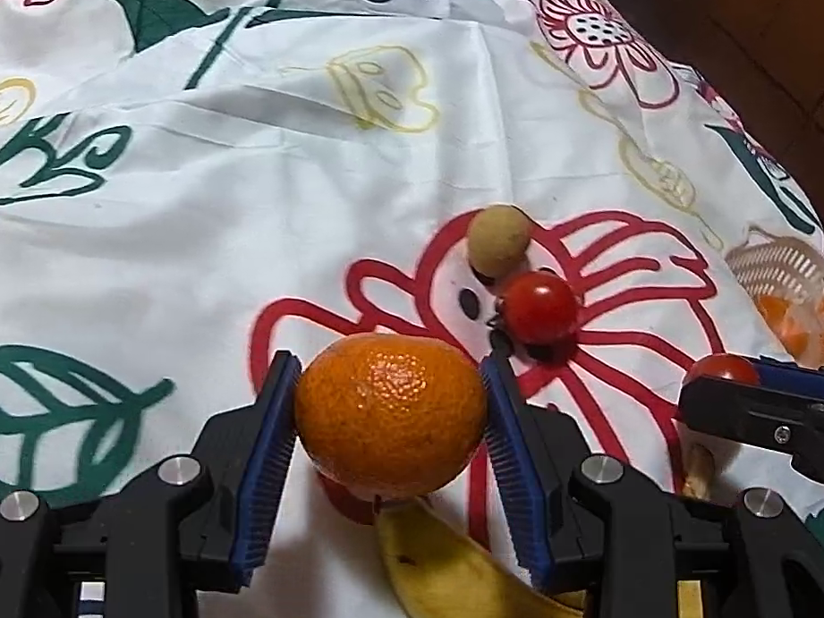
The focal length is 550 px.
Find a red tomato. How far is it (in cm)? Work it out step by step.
Location: (538, 303)
Edge pixels: (540, 270), (540, 344)
Span in the image = 344 - 270 = 74 px
Physical span ≈ 2.8 cm
Distance from the camera = focal length * physical span / span in the image = 550 * 2.8 / 74 = 20.8 cm
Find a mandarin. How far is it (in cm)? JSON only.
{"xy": [389, 408], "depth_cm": 9.9}
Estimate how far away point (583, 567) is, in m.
0.063
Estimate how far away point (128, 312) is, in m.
0.149
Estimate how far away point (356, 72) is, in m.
0.261
